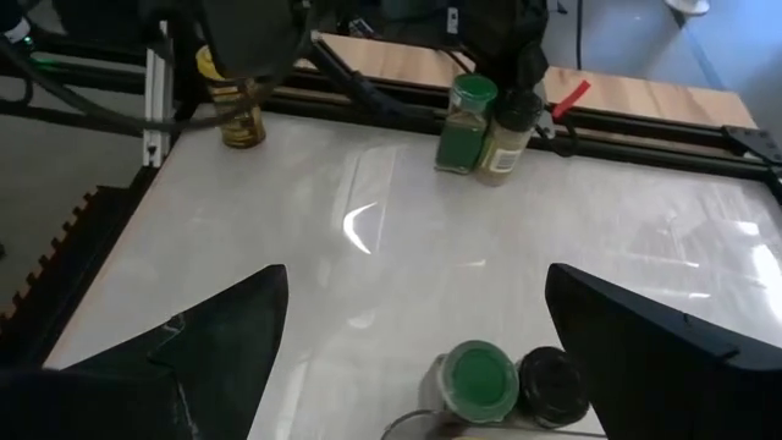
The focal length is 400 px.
Operator: Which way across the photo must the yellow-lidded spice jar near [242, 130] be dragged so that it reaches the green-lidded jar near [473, 91]? Answer right or left.
Robot: right
Operator: Straight-line distance from the fingertips of the gripper to the black-lidded jar near [552, 403]: at most 0.24 metres? Yes or no?
Robot: Yes.
Operator: In this photo, which way must the green-lidded jar near [473, 91] travel vertically to reach the black-lidded jar near [552, 403]: up or down?
Robot: down
Operator: For reaching the black-lidded jar near [552, 403], does the yellow-lidded spice jar near [242, 130] go up or down in the picture?
Robot: down
Operator: Is the black-lidded jar near [552, 403] supposed to come closer to the camera or go farther from the camera to get to the green-lidded jar near [473, 91]?
Robot: farther
Operator: Which is true of the black-lidded jar near [552, 403] compared with the yellow-lidded spice jar near [242, 130]: it is farther from the camera, or it is closer to the camera?
Robot: closer
